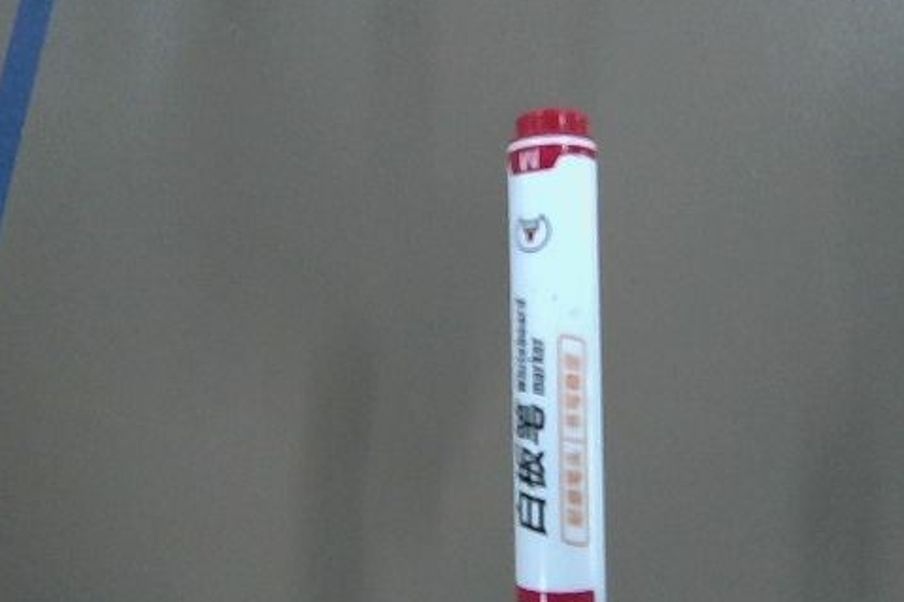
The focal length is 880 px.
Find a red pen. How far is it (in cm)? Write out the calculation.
Pixel: (553, 442)
Edge pixels: (513, 425), (602, 424)
Span in pixels = √((602 - 513)² + (425 - 424)²) = 89 px
True span ≈ 1.4 cm
Distance = focal length · true span / span in pixels = 880 · 1.4 / 89 = 13.8 cm
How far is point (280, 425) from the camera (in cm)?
23.9
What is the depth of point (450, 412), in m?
0.238
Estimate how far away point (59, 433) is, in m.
0.239
